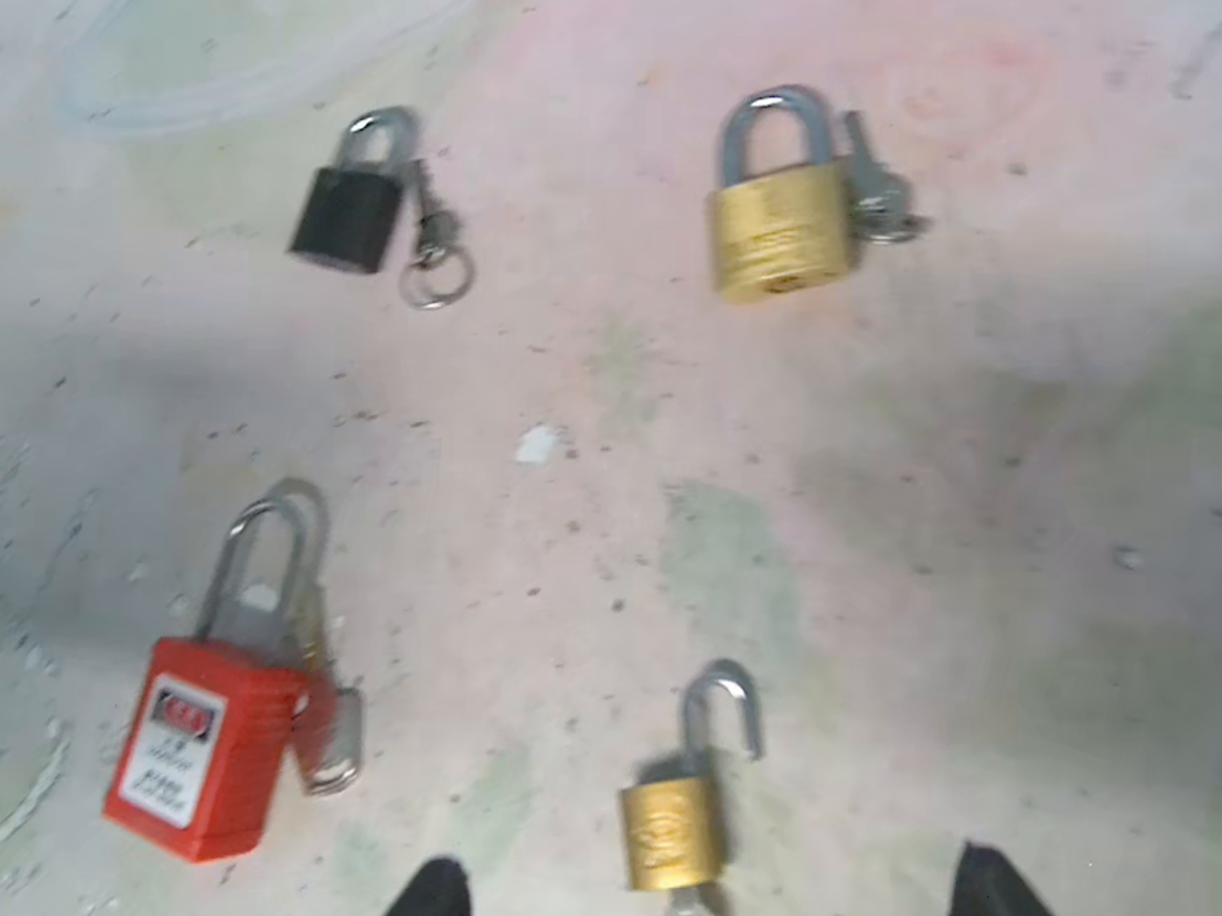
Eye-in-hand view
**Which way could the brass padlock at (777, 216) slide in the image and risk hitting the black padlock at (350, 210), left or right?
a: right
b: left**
b

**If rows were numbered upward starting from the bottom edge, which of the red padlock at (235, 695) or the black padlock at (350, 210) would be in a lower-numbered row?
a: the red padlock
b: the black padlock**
a

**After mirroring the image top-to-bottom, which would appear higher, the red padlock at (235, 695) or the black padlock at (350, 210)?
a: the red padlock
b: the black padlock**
a

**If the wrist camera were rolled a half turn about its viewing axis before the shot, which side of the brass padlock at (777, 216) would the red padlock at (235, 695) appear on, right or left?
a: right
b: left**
a

